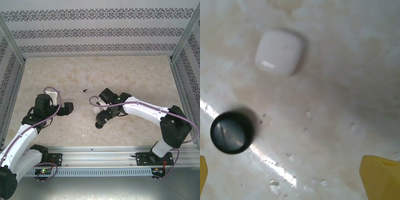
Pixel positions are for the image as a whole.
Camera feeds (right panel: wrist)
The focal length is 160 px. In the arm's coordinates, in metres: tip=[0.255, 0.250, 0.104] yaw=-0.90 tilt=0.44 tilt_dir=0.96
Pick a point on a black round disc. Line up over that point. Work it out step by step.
Black round disc: pixel (231, 131)
Where the gripper would land: (294, 130)
Gap right in the picture ≈ -0.067 m
Gap up in the picture ≈ 0.001 m
Picture right, in the arm's axes = (cos(yaw), sin(yaw)) = (cos(-0.90), sin(-0.90)) = (0.622, -0.783)
Picture up, in the arm's axes = (-sin(yaw), cos(yaw)) = (0.783, 0.622)
Move = gap right × picture right + gap up × picture up = -0.067 × (0.622, -0.783) + 0.001 × (0.783, 0.622) = (-0.041, 0.053) m
Goal = tip + move = (0.255, 0.250) + (-0.041, 0.053) = (0.214, 0.303) m
Distance to move = √((-0.041)² + 0.053²) = 0.067 m
Lined up to begin with (within 0.02 m)? 0.067 ≥ 0.02, so no
